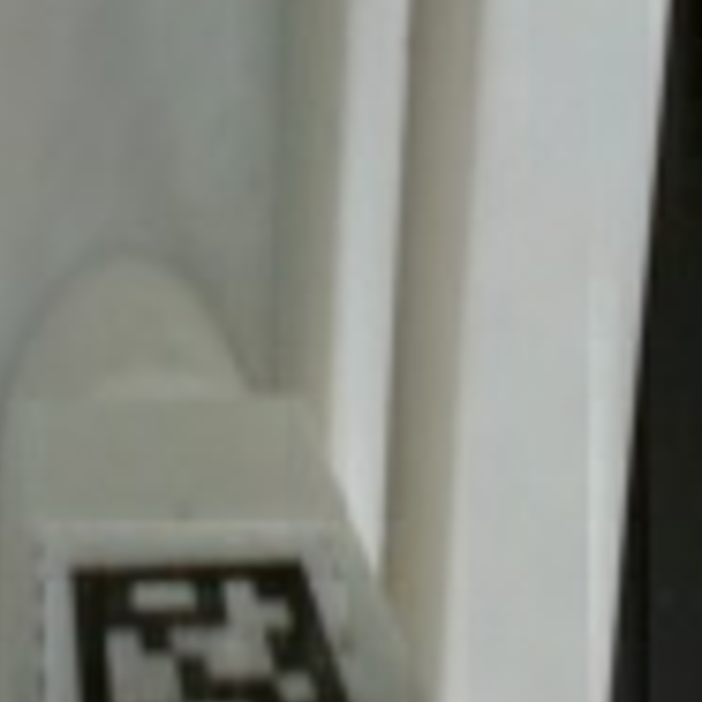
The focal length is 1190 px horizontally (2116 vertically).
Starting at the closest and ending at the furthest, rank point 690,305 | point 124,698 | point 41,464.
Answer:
point 124,698
point 41,464
point 690,305

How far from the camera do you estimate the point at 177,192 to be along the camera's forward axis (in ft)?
0.486

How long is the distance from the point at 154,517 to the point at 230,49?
5.0cm

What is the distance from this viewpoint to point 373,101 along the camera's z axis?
126mm

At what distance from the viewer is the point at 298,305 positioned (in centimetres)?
14.5

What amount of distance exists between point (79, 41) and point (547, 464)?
0.061 meters

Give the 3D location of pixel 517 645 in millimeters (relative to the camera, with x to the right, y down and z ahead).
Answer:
(19, 19, 139)

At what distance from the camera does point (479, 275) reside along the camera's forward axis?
0.132 metres

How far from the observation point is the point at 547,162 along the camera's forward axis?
0.431 feet

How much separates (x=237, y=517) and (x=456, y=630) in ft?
0.124

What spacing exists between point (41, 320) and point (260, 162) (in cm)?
3.0

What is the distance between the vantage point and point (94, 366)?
13.9 cm

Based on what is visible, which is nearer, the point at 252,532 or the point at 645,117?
the point at 252,532

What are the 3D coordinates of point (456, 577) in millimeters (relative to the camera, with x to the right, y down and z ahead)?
(12, 14, 136)

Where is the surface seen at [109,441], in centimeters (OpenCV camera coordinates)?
(-2.4, 0.5, 11.5)

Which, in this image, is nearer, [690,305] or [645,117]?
[645,117]

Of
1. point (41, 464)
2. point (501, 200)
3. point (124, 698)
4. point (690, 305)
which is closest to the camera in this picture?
point (124, 698)

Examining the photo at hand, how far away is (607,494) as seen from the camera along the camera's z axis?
5.52 inches

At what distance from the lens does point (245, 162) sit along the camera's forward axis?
150 mm

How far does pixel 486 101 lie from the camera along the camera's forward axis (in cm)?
12.9

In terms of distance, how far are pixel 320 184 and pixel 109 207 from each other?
0.094 feet

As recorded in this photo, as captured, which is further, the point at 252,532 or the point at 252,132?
the point at 252,132

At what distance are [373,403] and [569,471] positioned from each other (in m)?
0.022
